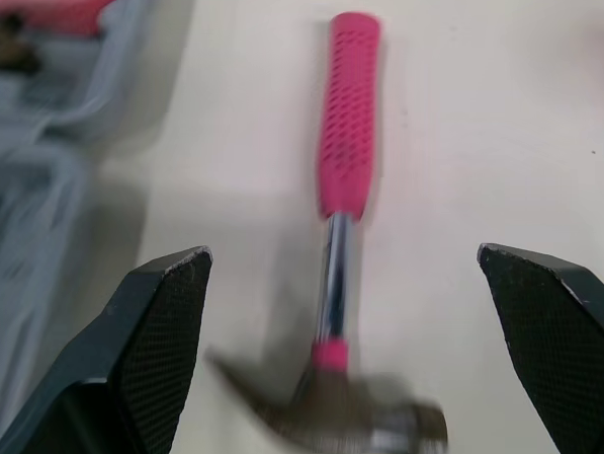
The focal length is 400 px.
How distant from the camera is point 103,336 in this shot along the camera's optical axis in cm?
6.1

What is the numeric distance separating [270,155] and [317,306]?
0.201 feet

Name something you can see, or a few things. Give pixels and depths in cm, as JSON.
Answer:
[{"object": "pink-handled hammer", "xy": [346, 116], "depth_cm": 15.6}]

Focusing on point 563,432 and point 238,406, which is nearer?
point 563,432

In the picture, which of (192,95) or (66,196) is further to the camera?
(192,95)

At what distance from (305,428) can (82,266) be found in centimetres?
8.8

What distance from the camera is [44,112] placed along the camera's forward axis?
5.51 inches

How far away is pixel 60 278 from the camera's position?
121mm

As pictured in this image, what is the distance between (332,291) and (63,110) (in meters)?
0.11

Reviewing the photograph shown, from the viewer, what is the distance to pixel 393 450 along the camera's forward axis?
0.12 m

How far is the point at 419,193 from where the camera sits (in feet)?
0.51

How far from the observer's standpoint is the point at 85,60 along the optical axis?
0.15 metres

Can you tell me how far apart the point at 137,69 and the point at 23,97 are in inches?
1.64

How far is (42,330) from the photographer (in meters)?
0.11

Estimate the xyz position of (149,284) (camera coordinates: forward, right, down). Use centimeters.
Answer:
(7.2, -2.7, 1.0)

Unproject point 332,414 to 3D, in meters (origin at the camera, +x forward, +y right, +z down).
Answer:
(0.117, 0.009, 0.056)

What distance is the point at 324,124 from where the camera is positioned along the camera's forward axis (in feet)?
0.52

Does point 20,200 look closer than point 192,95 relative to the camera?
Yes
